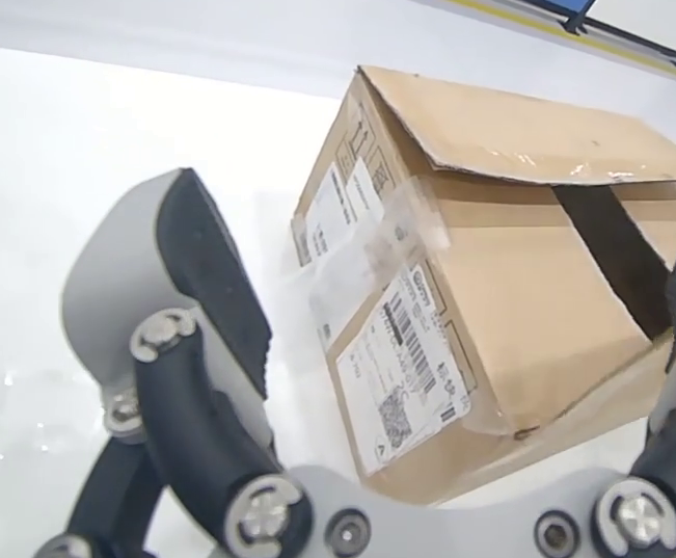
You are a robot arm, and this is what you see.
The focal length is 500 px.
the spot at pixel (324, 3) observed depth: 2073 mm
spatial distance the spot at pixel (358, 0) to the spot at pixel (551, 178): 2291 mm
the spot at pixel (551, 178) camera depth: 277 mm
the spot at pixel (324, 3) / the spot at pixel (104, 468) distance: 2333 mm
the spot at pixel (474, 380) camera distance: 225 mm
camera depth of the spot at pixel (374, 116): 293 mm
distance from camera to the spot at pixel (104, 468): 93 mm
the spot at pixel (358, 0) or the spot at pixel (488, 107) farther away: The spot at pixel (358, 0)
